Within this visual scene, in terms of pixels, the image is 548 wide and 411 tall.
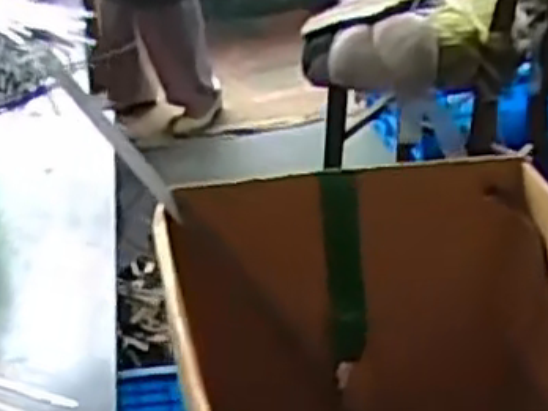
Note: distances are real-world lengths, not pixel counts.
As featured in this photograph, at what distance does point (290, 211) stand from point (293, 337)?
0.200 m

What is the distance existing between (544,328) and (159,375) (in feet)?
1.926

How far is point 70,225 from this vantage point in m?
1.281

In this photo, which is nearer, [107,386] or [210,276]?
[107,386]

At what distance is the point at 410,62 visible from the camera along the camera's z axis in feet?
7.705

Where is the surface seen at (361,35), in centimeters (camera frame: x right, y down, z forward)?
(19.3, -37.7, 228.1)

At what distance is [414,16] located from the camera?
225.7 centimetres

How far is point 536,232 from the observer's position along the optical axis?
126.8 centimetres

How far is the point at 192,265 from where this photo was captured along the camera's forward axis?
50.57 inches

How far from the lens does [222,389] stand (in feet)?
4.531

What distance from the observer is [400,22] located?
2.224 meters

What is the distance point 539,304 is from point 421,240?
0.168 m

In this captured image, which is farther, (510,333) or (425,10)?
(425,10)

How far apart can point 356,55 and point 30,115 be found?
89.9 cm

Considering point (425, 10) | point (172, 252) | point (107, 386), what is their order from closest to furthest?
point (107, 386)
point (172, 252)
point (425, 10)

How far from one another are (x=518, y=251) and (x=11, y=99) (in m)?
0.868

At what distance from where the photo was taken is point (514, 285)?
50.20 inches

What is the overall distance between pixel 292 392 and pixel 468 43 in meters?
1.179

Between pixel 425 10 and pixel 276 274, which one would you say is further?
pixel 425 10

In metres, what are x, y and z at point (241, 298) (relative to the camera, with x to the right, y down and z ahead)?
(-0.043, 0.123, 1.319)

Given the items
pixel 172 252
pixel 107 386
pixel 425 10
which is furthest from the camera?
pixel 425 10

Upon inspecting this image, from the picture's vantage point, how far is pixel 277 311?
1349mm

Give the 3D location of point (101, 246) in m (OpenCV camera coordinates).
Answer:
(-0.216, 0.052, 1.255)
